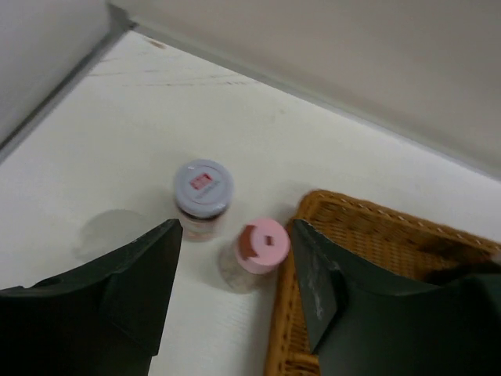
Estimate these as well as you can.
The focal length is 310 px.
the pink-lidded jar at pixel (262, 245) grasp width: 5 centimetres
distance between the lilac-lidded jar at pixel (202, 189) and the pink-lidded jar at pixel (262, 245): 8 centimetres
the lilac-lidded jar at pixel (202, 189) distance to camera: 31 centimetres
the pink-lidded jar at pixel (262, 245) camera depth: 28 centimetres
